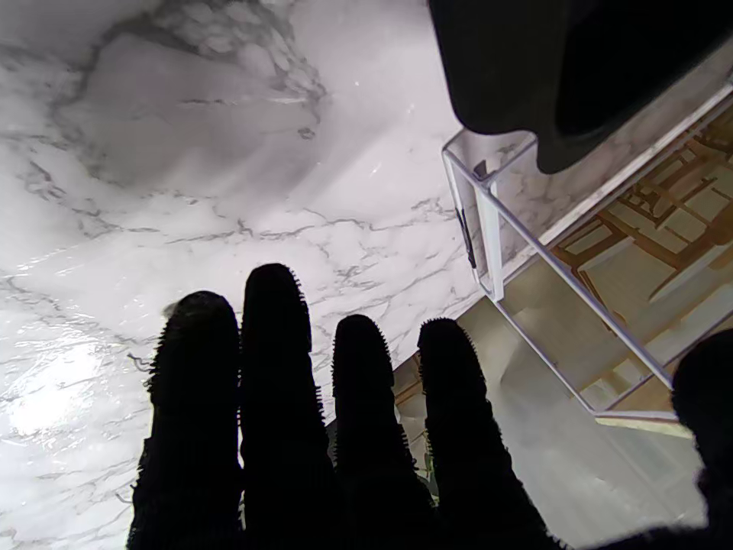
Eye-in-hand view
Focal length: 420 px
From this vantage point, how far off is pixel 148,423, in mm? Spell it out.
two hundred seventy-eight millimetres
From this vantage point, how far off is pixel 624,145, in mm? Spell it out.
four hundred millimetres
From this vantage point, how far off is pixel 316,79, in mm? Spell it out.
one hundred fifty-four millimetres
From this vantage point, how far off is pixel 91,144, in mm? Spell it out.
one hundred twenty-nine millimetres
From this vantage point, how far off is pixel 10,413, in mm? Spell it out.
one hundred ninety-seven millimetres
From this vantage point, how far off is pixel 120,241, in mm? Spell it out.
one hundred sixty millimetres
